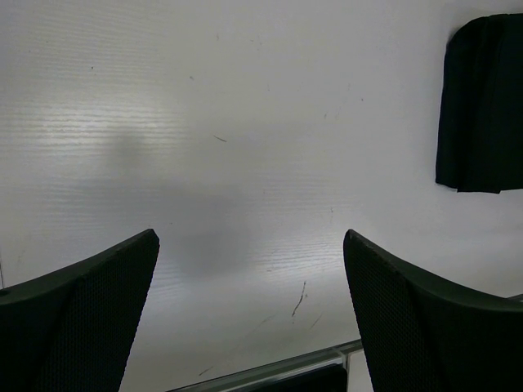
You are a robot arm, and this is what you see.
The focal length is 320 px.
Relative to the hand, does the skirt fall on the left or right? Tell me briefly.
The skirt is positioned to the gripper's right.

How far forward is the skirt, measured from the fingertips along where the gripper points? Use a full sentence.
Projected onto the approach axis, the distance from the fingertips to the skirt comes to 10.1 inches.

